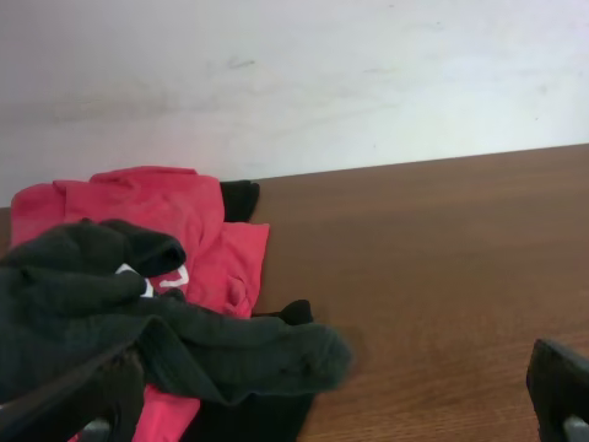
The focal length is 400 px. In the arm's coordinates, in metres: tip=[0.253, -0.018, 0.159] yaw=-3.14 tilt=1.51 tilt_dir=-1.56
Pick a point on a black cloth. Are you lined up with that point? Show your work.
Black cloth: at (41, 307)
Spot straight below the gripper: below the image
Error right in the image: about -0.183 m
Error up in the image: about 0.113 m
Image right, in the arm's axes = (cos(yaw), sin(yaw)) = (cos(-3.14), sin(-3.14)) = (-1.000, -0.002)
Image up, in the arm's axes = (-sin(yaw), cos(yaw)) = (0.002, -1.000)
Move = error right * image right + error up * image up = -0.183 * (-1.000, -0.002) + 0.113 * (0.002, -1.000) = (0.183, -0.113) m
Goal = tip + move = (0.253, -0.018) + (0.183, -0.113) = (0.436, -0.131) m
Distance to move = sqrt(0.183^2 + (-0.113)^2) = 0.215 m
Lined up (within 0.02 m)? 0.215 >= 0.02, so no
